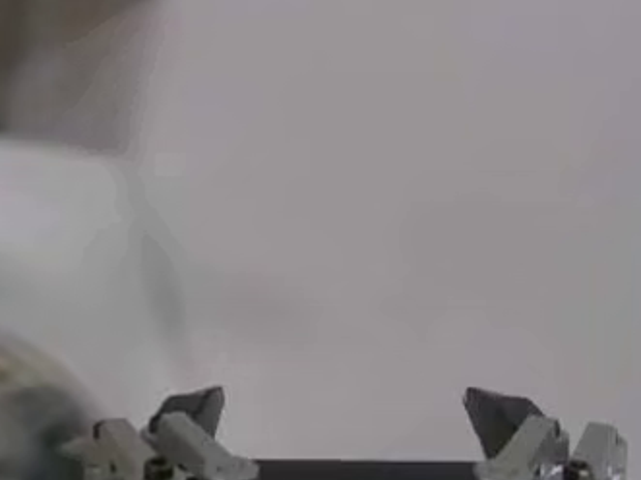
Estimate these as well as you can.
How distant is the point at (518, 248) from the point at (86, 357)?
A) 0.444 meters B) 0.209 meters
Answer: A) 0.444 meters
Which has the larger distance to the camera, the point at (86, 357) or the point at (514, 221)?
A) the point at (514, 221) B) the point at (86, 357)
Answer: B) the point at (86, 357)
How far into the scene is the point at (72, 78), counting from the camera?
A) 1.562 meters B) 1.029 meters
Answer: B) 1.029 meters
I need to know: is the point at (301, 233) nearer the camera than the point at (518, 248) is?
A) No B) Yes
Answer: A) No
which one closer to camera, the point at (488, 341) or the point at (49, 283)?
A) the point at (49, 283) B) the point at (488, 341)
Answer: B) the point at (488, 341)
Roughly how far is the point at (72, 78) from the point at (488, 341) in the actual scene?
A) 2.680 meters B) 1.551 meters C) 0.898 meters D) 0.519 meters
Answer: C) 0.898 meters
